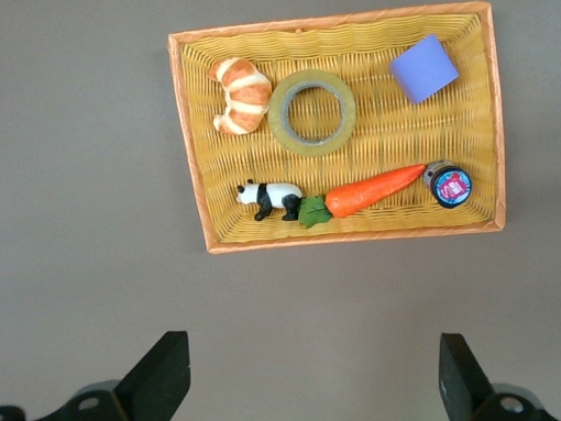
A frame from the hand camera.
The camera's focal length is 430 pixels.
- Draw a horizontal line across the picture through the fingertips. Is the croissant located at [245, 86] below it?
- No.
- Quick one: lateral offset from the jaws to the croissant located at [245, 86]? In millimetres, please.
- Something like 112 millimetres to the left.
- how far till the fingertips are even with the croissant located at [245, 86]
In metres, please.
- Estimated 0.393 metres.
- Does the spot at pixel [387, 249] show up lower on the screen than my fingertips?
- No.
